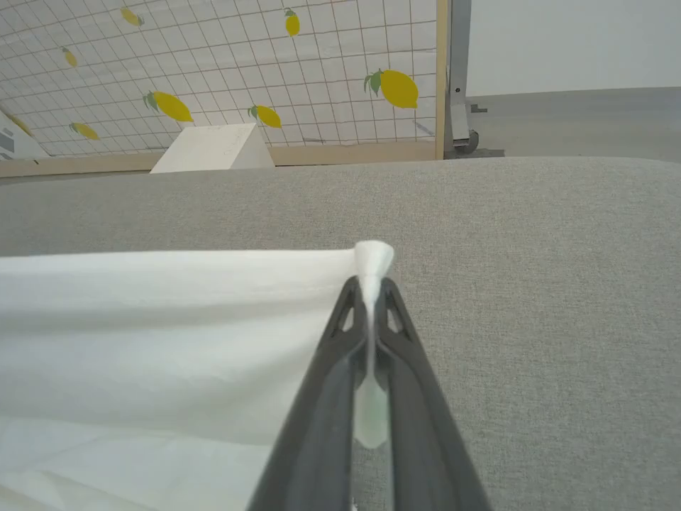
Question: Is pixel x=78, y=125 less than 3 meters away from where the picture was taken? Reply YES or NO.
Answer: YES.

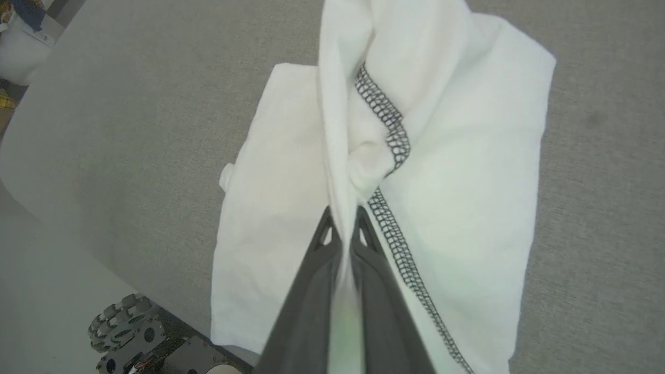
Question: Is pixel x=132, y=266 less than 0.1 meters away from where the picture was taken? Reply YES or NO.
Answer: NO.

